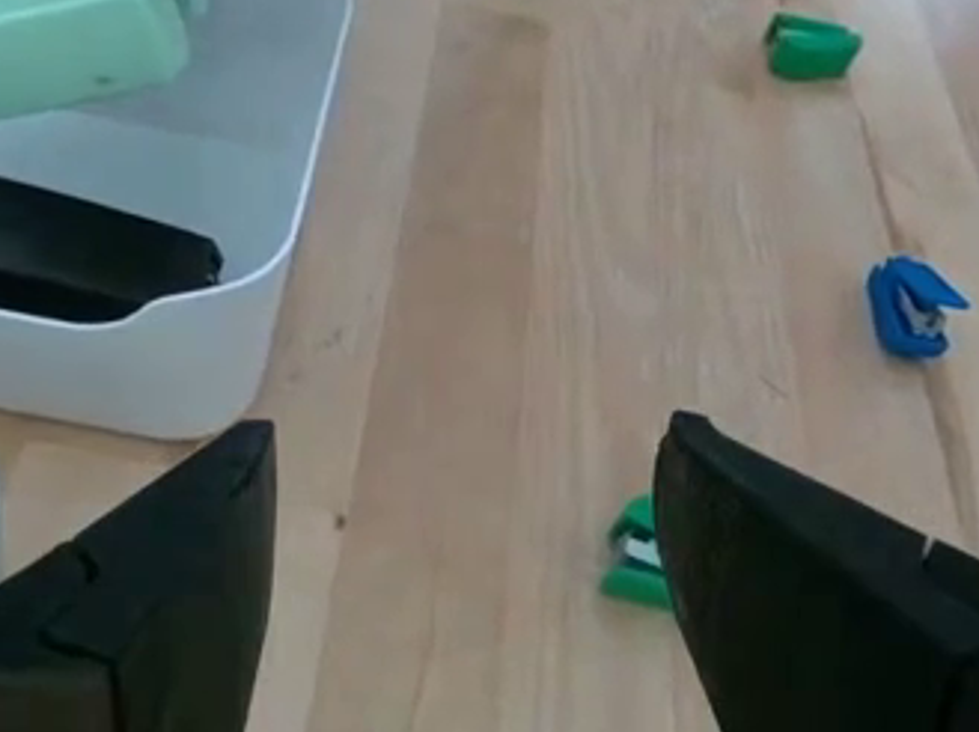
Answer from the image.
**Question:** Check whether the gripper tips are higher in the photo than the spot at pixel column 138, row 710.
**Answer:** Yep.

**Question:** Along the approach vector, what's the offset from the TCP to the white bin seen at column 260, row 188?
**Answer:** Around 23.7 cm to go.

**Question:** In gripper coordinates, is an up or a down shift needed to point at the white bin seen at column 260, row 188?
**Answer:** Go down.

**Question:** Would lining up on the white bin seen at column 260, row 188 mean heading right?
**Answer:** nope

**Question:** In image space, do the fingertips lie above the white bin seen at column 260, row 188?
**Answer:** Nope.

